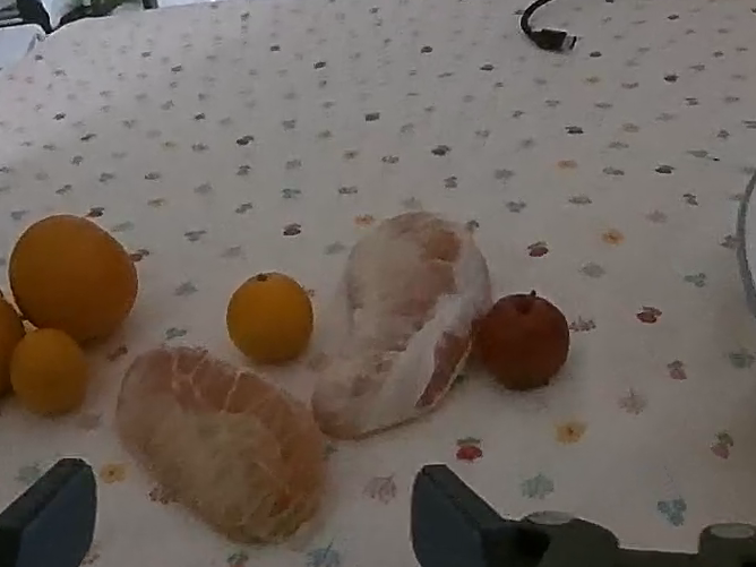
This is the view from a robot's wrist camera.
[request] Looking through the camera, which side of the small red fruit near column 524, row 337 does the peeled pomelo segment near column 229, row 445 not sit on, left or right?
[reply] right
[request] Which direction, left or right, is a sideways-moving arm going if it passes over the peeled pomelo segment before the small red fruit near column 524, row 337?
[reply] right
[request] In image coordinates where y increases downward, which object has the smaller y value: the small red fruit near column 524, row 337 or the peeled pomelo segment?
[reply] the small red fruit
